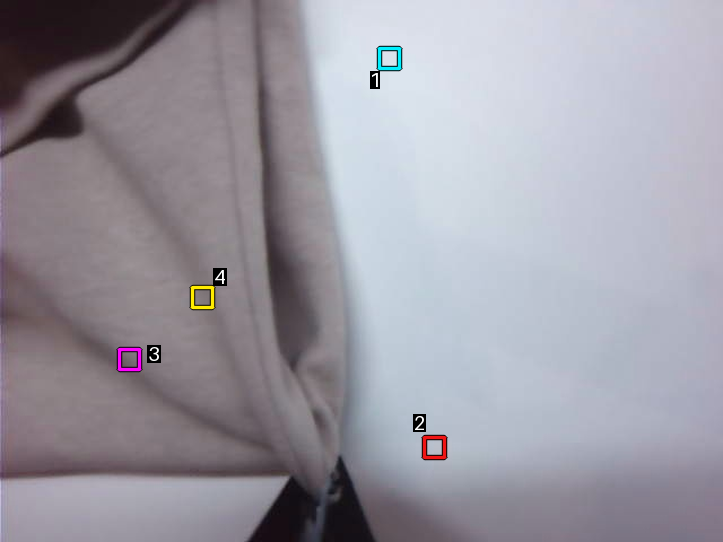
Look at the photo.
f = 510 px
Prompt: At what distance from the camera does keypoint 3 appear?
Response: 13.9 centimetres

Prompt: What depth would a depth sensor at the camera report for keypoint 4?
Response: 13.4 centimetres

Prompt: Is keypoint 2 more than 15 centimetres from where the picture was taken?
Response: no

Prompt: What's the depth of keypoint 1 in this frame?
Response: 11.3 centimetres

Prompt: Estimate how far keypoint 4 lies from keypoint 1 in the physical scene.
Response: 7.5 centimetres

